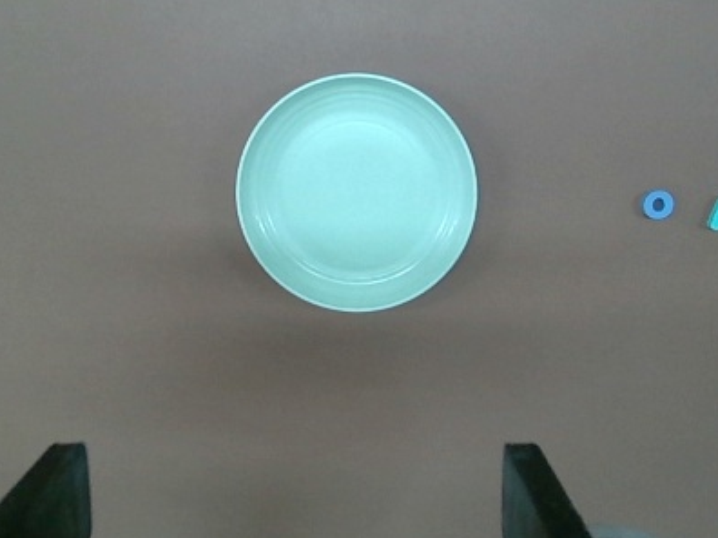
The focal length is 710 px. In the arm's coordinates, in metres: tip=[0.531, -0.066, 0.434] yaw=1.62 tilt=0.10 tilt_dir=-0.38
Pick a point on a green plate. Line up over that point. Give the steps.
Green plate: pixel (356, 176)
Spot straight below the gripper: (352, 173)
Gap right in the picture: about 0.003 m
Gap up in the picture: about -0.003 m
Picture right, in the arm's axes = (cos(yaw), sin(yaw)) = (cos(1.62), sin(1.62)) = (-0.049, 0.999)
Picture up, in the arm's axes = (-sin(yaw), cos(yaw)) = (-0.999, -0.049)
Move = gap right * picture right + gap up * picture up = 0.003 * (-0.049, 0.999) + (-0.003) * (-0.999, -0.049) = (0.003, 0.003) m
Goal = tip + move = (0.531, -0.066) + (0.003, 0.003) = (0.534, -0.063) m
Length of the move = sqrt(0.003^2 + 0.003^2) = 0.004 m
Lined up already (within 0.02 m)? 0.004 < 0.02, so yes
